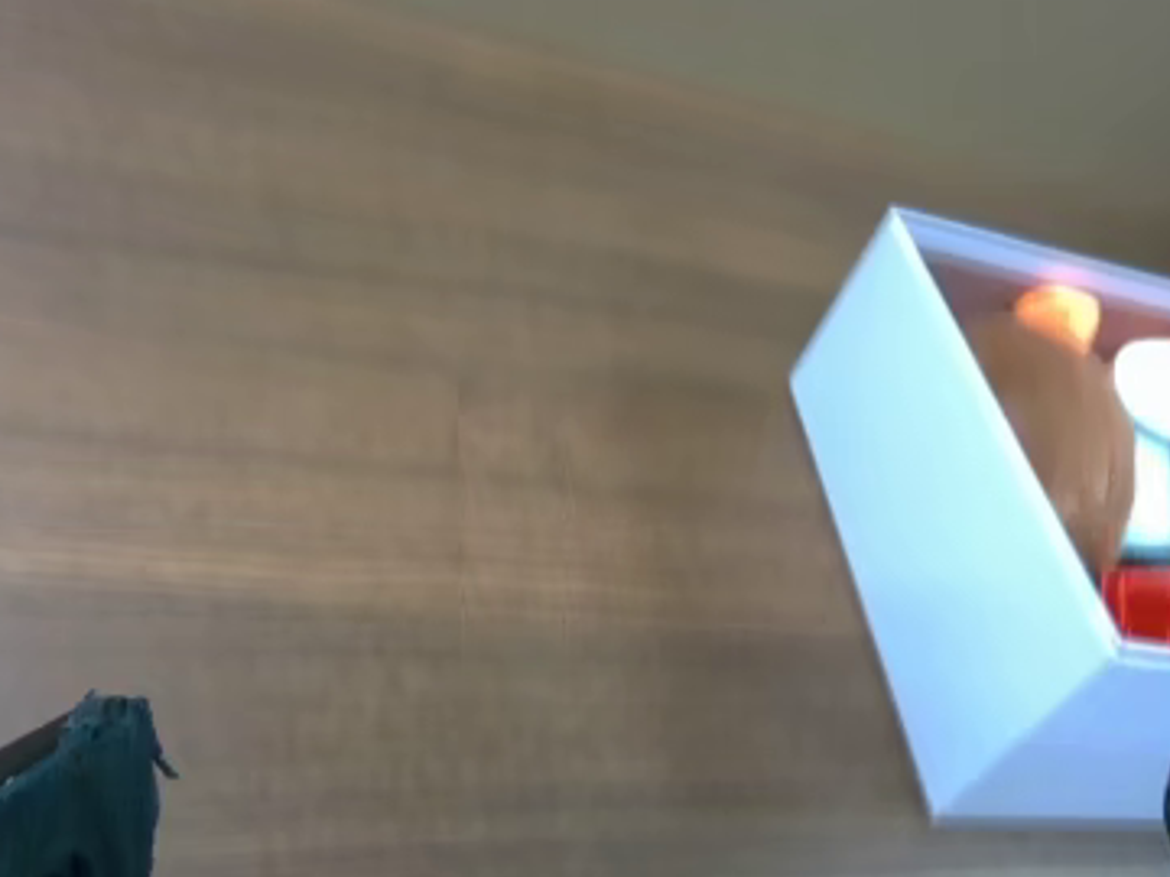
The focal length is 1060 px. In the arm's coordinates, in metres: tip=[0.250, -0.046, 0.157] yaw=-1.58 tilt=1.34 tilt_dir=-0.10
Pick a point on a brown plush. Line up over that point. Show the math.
Brown plush: at (1051, 388)
Going straight down, the gripper lands: below the picture
Error right in the picture ≈ 0.173 m
Error up in the picture ≈ 0.221 m
Picture right, in the arm's axes = (cos(yaw), sin(yaw)) = (cos(-1.58), sin(-1.58)) = (-0.009, -1.000)
Picture up, in the arm's axes = (-sin(yaw), cos(yaw)) = (1.000, -0.009)
Move = error right × picture right + error up × picture up = 0.173 × (-0.009, -1.000) + 0.221 × (1.000, -0.009) = (0.219, -0.175) m
New position = tip + move = (0.250, -0.046) + (0.219, -0.175) = (0.469, -0.221) m
Distance to move = √(0.219² + (-0.175)²) = 0.280 m
Lined up already (within 0.02 m)? 0.280 ≥ 0.02, so no
